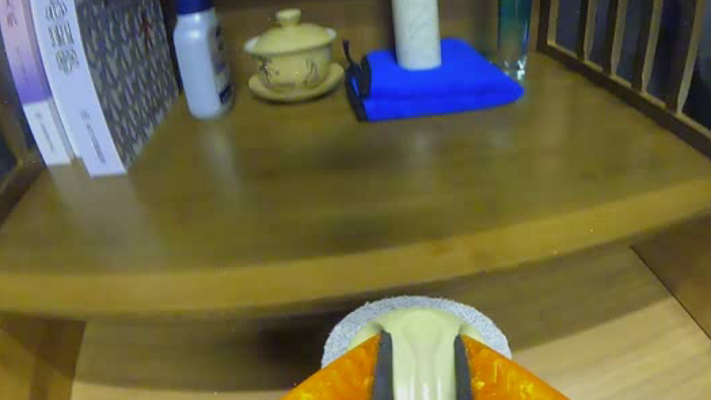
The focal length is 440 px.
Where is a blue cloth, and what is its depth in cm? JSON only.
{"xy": [394, 91], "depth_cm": 34.9}
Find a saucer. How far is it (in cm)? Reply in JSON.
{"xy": [267, 94], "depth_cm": 36.6}
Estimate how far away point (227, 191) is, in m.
0.261
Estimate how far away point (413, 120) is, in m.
0.346
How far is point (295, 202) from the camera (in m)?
0.251
